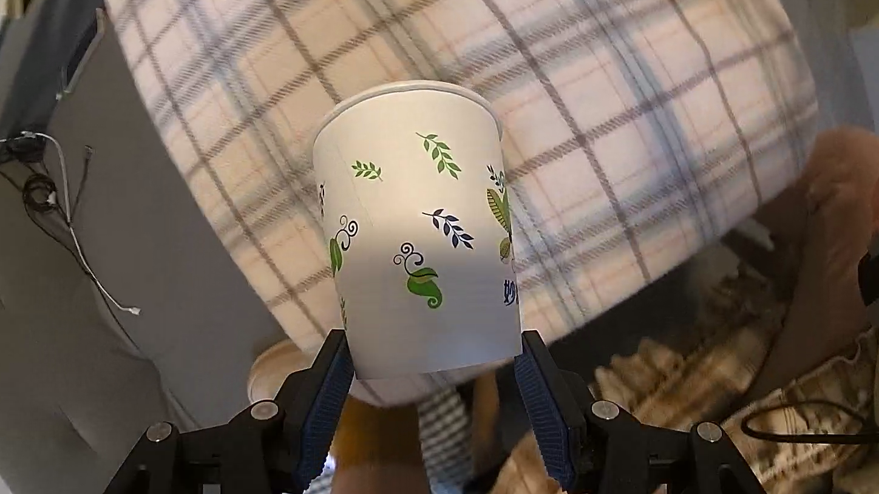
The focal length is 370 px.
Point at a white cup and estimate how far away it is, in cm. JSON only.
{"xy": [408, 161], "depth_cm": 10.0}
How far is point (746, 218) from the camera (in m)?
0.166
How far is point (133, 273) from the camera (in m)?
0.494
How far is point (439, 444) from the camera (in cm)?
52.0
